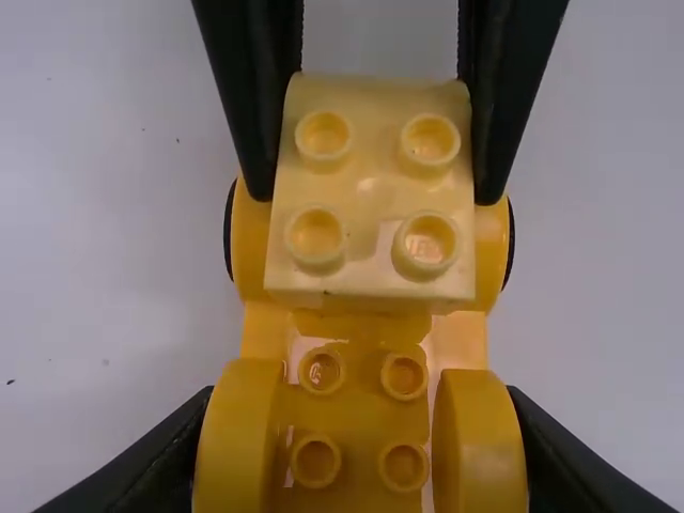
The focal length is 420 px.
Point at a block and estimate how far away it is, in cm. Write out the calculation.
Position in the image: (371, 232)
Opposite edges: (275, 191), (473, 199)
Apparent size = √((473 − 275)² + (199 − 191)²) = 198 px
True size ≈ 3.2 cm
Depth = focal length × true size / apparent size = 420 × 3.2 / 198 = 6.8 cm
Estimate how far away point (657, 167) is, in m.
0.123
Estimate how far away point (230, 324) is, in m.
0.107
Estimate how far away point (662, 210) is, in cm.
11.9
